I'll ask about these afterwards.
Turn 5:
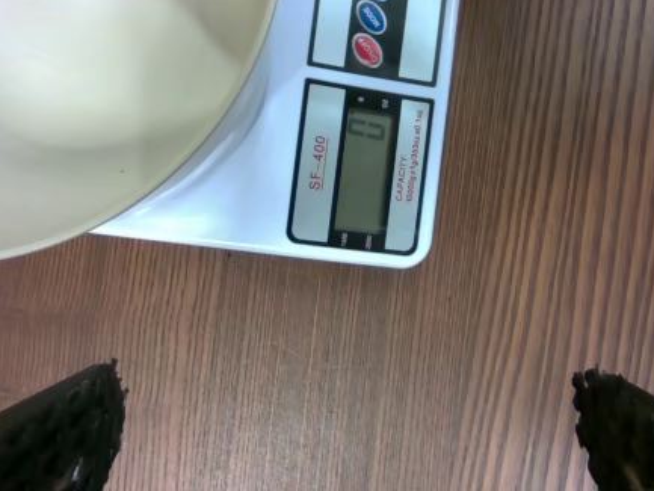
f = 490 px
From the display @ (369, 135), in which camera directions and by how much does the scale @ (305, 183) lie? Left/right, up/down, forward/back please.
Left 2.6 cm, down 2.0 cm and back 0.4 cm.
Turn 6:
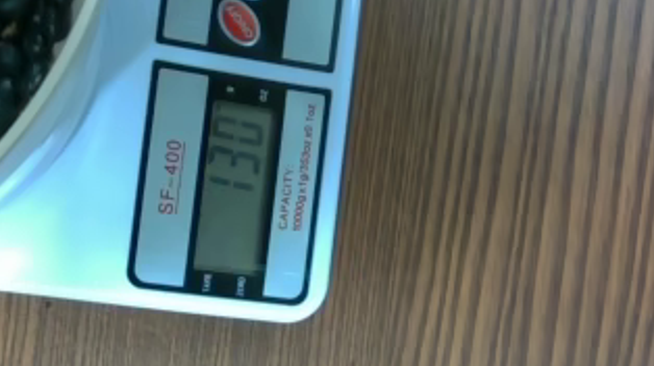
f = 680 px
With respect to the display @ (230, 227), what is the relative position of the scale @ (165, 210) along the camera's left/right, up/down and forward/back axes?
Left 1.9 cm, up 0.5 cm and back 0.3 cm.
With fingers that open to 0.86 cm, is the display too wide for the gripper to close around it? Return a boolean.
True
